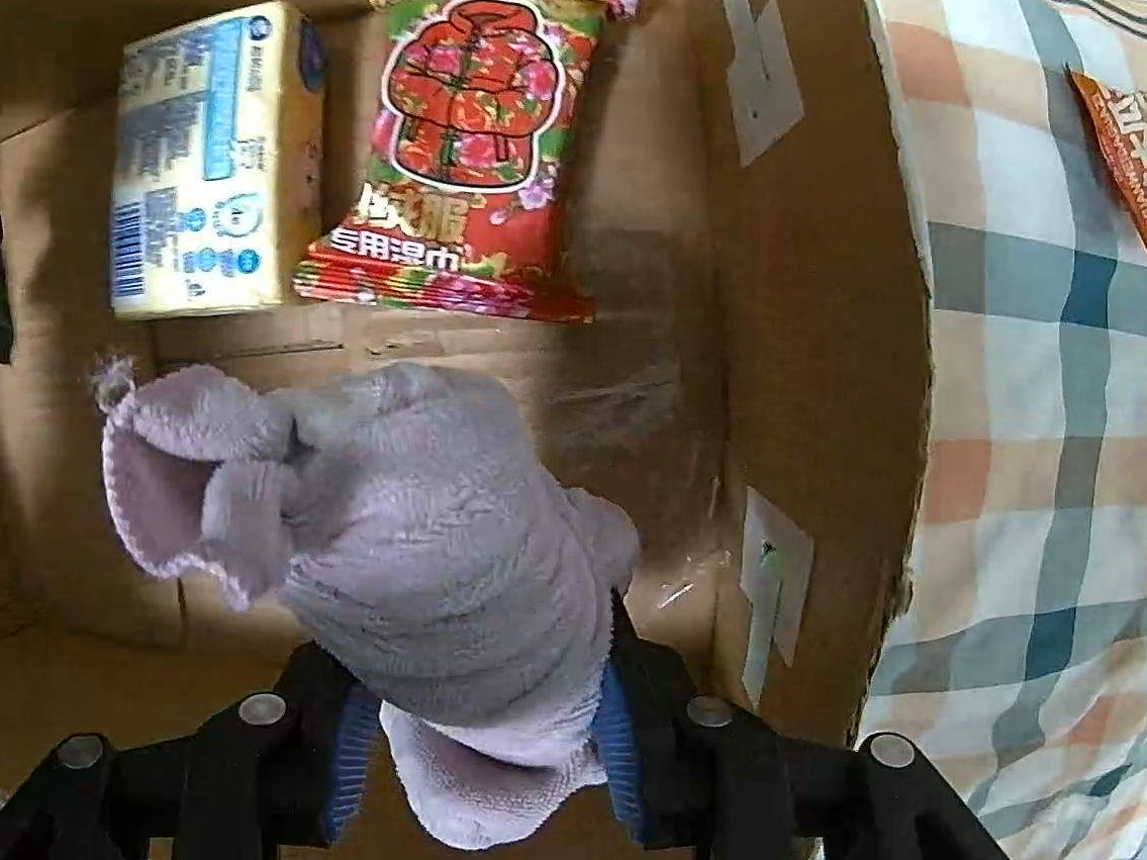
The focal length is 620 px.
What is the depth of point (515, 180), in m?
0.15
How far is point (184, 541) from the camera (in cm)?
6.7
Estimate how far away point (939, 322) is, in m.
0.16
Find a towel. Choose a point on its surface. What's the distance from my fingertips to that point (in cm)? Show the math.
Where the fingertips would meet: at (487, 603), depth ≈ 12.9 cm
Towel: at (394, 504), depth ≈ 7.5 cm
Ahead = object depth − fingertip depth = 7.5 − 12.9 = -5.4 cm
Right of the fingertips ≈ -1.2 cm
Down from the fingertips ≈ -2.8 cm
Distance = √(ahead² + right² + down²) = √((-5.4)² + (-1.2)² + (-2.8)²) = 6.2 cm
